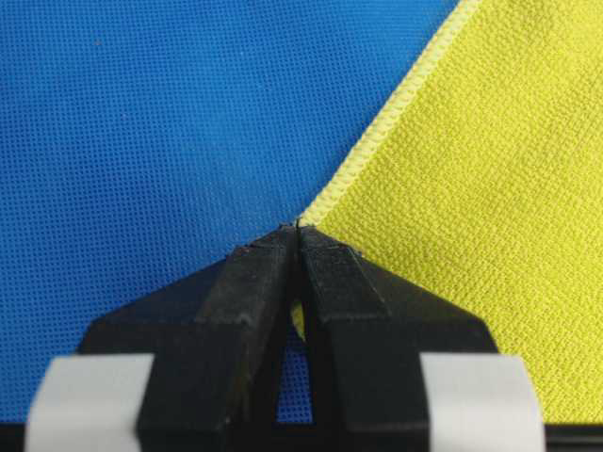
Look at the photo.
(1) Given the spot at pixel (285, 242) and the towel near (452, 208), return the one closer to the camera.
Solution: the spot at pixel (285, 242)
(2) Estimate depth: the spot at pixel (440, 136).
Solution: 17.9 centimetres
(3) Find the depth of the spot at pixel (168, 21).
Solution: 17.8 centimetres
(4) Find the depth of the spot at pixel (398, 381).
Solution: 7.2 centimetres
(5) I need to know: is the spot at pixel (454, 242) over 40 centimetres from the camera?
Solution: no
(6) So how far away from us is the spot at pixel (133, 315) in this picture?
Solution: 9.2 centimetres
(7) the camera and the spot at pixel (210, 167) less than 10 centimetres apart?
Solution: no
